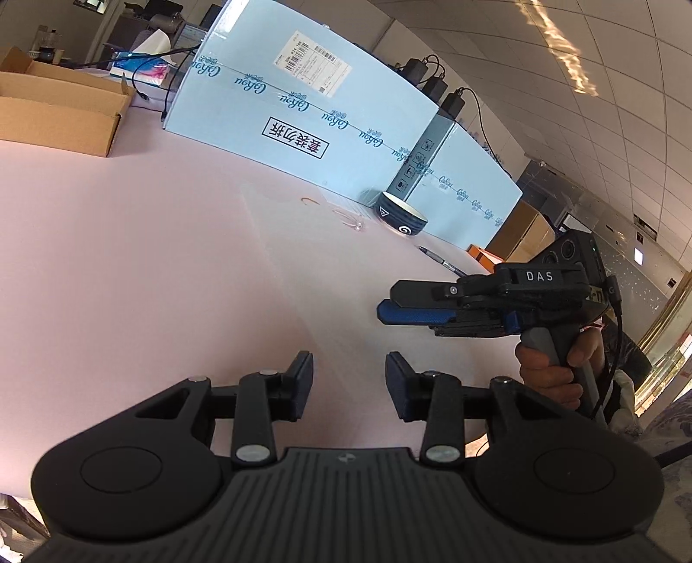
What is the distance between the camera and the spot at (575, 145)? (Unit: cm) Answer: It's roughly 353.5 cm from the lens.
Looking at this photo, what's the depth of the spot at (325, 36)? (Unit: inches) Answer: Depth: 17.5 in.
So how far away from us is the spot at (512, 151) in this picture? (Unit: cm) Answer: The camera is 540.6 cm from the spot at (512, 151).
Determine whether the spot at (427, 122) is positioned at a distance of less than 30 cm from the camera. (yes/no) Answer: No
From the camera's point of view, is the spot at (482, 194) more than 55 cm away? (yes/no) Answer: Yes
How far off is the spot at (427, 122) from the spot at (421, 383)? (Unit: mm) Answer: I get 657 mm.
